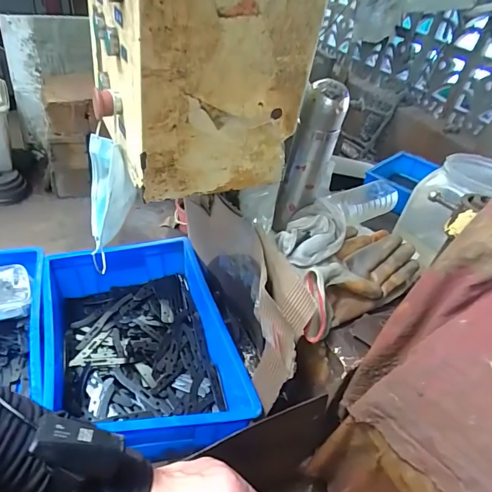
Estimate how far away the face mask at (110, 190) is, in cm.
58.6
